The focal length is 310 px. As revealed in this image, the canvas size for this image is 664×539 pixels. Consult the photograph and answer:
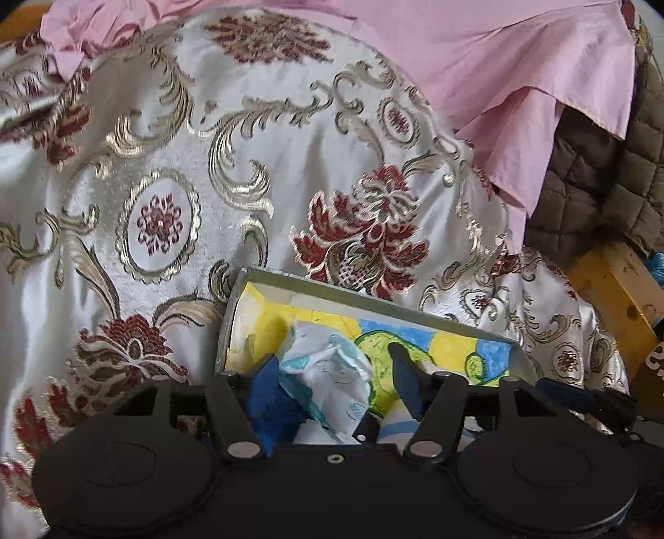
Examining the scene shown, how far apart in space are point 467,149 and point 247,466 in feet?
1.482

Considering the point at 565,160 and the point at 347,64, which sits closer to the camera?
the point at 347,64

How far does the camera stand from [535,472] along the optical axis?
0.147ft

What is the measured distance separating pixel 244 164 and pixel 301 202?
0.063m

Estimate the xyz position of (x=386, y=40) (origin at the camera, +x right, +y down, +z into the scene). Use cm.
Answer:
(11.0, -53.6, 51.4)

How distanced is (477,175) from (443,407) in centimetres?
41.6

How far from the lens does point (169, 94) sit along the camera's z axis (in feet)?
0.655

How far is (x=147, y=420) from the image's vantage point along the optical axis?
0.063 metres

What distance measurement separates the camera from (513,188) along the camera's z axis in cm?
48.1

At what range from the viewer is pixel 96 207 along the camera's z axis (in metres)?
0.169

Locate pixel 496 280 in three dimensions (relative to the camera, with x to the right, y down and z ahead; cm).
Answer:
(23.8, -1.0, 41.9)

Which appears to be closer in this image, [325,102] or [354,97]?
[325,102]

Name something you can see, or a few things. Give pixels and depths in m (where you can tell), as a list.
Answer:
- shallow grey box [364,300]: 0.275 m
- pink garment [498,66]: 0.524 m
- brown quilted fabric [601,178]

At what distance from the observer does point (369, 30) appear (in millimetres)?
374

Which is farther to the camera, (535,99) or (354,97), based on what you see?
(535,99)

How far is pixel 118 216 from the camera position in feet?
0.577

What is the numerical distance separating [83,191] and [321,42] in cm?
33.2

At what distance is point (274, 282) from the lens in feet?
0.800
